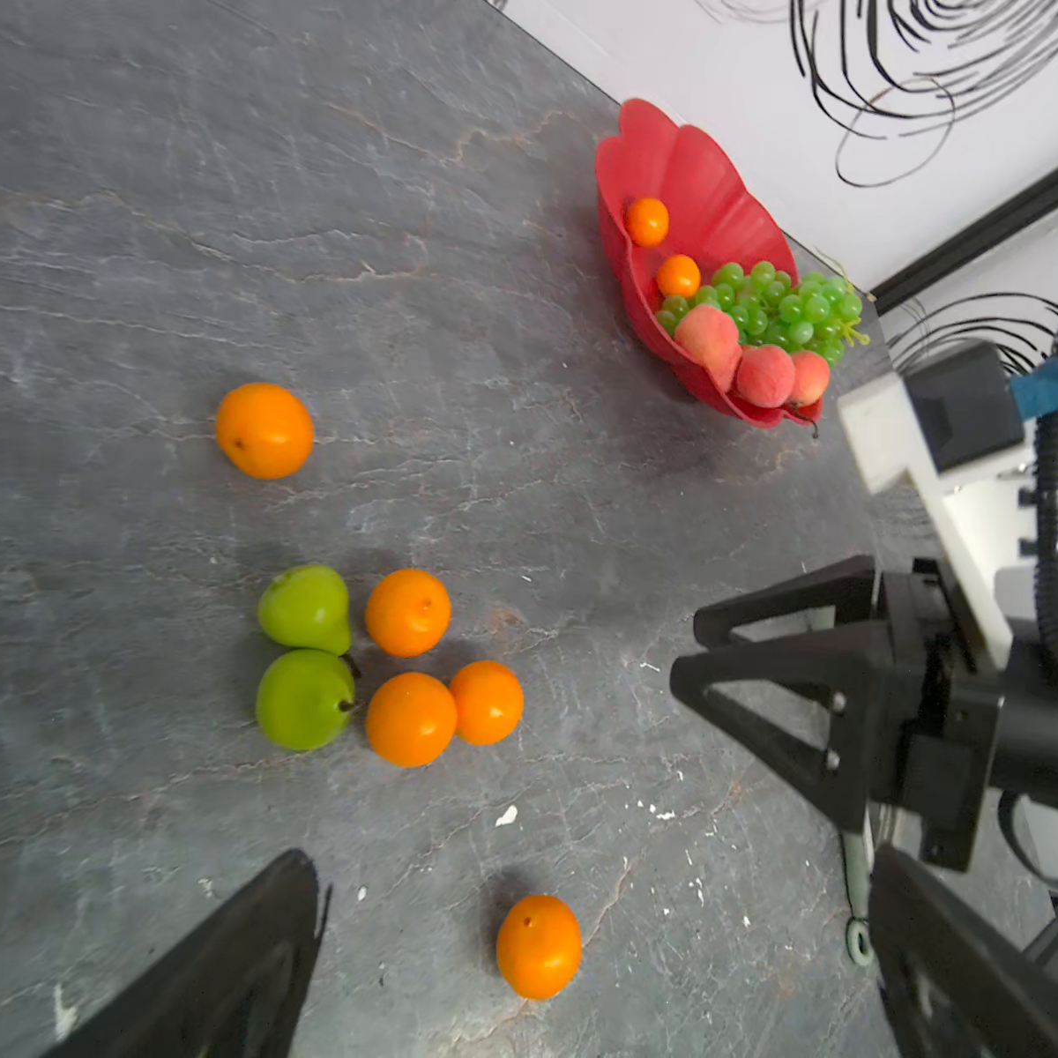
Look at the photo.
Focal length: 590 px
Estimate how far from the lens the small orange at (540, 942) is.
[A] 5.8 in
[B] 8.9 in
B
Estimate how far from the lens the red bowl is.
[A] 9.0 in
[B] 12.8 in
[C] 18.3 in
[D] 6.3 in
C
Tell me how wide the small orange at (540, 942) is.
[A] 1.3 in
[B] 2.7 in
A
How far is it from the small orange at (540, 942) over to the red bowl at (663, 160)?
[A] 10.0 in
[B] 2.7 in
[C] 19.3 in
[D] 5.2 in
C
